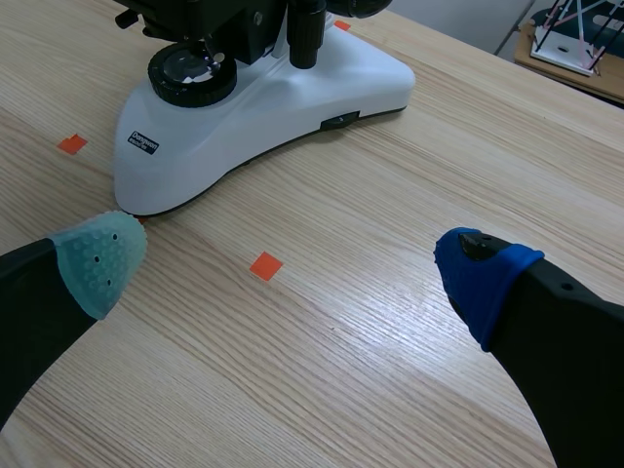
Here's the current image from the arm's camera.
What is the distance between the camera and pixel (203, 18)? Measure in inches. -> 7.4 inches
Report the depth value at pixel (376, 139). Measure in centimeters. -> 38.8 centimeters
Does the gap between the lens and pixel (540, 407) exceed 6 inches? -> no
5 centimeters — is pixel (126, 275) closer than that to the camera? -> no
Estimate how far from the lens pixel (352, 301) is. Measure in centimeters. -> 29.8 centimeters
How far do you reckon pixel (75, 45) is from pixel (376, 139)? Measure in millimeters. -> 343 millimeters
